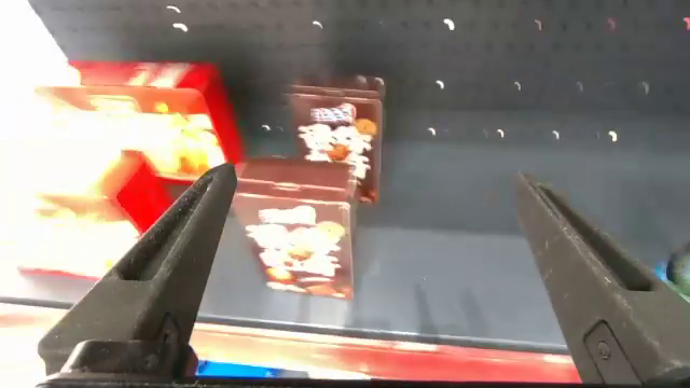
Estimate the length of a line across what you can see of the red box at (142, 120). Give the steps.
True span ≈ 20.9 cm
Edges: (56, 119), (234, 122)
Apparent span = √((234 - 56)² + (122 - 119)²) = 178 px
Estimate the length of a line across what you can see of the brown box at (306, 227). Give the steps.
True span ≈ 8.5 cm
Edges: (243, 225), (350, 230)
Apparent span = √((350 - 243)² + (230 - 225)²) = 107 px
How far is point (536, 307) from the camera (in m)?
0.348
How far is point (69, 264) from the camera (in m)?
0.362
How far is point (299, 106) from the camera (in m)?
0.348
